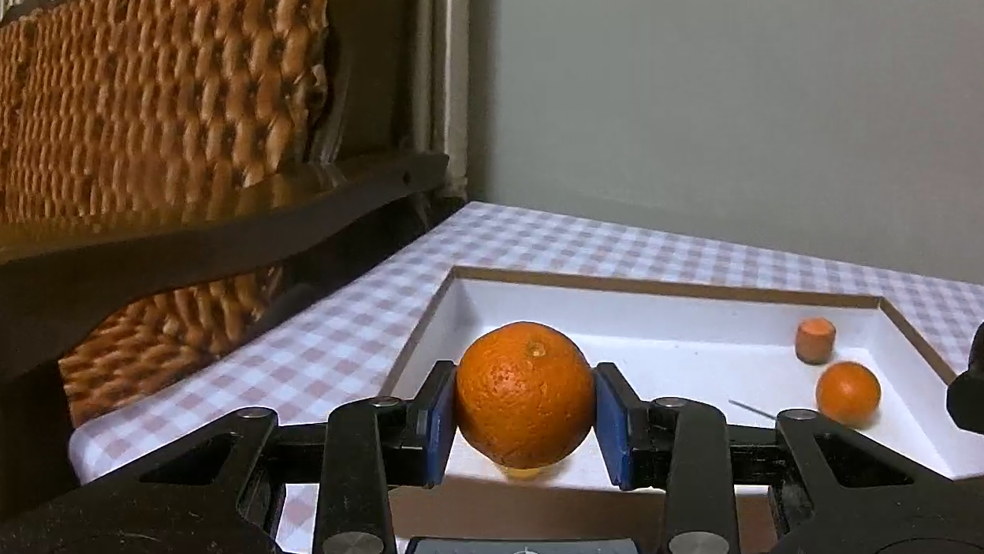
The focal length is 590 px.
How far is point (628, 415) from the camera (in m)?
0.109
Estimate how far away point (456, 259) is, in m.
0.555
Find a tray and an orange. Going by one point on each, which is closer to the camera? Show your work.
Tray: pixel (937, 380), depth ≈ 29.9 cm
Orange: pixel (525, 392), depth ≈ 12.9 cm
Depths: 12.9 < 29.9
Closer to the camera: orange
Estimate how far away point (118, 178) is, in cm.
71.8
